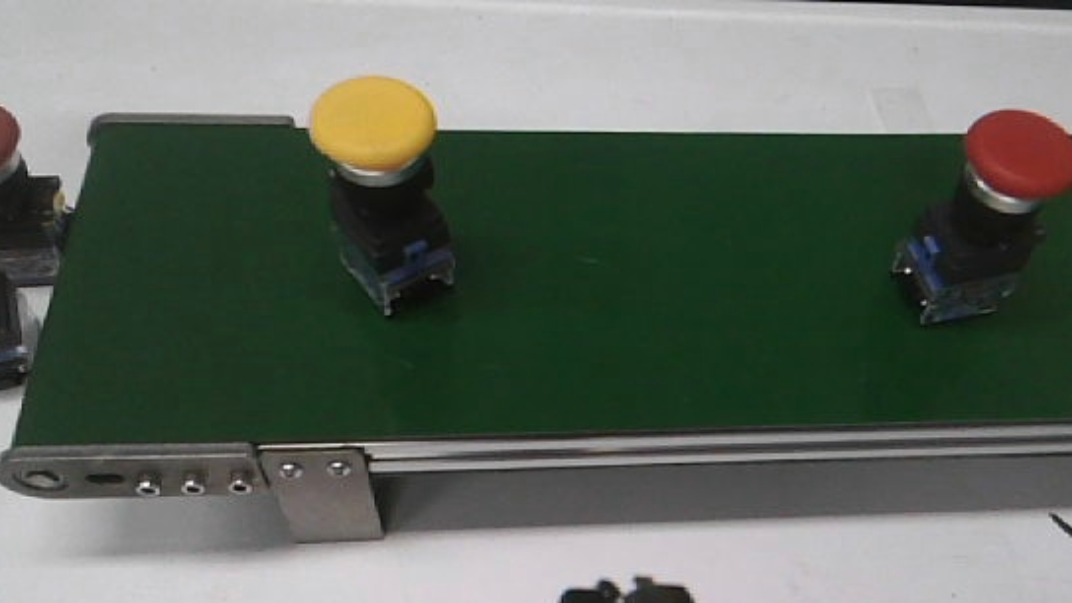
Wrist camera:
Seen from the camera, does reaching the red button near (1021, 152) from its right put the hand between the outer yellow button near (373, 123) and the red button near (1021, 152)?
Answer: no
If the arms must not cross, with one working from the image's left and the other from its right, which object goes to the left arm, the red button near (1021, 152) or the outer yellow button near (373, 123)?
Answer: the outer yellow button
